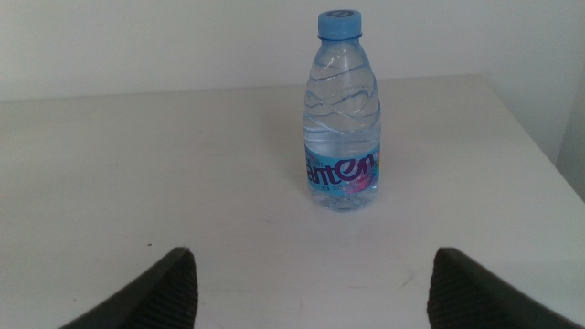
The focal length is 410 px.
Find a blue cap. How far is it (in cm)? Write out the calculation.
Position in the image: (340, 22)
Opposite edges: (318, 25), (360, 25)
Apparent size = 360 - 318 = 42 px
Physical size: about 2.9 cm
Distance from the camera = focal length * physical size / apparent size = 410 * 2.9 / 42 = 28.3 cm
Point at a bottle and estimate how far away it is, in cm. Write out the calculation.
Position in the image: (342, 103)
Opposite edges: (304, 111), (379, 111)
Apparent size = 379 - 304 = 75 px
Physical size: about 5.9 cm
Distance from the camera = focal length * physical size / apparent size = 410 * 5.9 / 75 = 32.3 cm
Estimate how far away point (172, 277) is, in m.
0.097
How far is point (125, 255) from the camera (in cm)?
34.9
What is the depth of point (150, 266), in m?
0.336
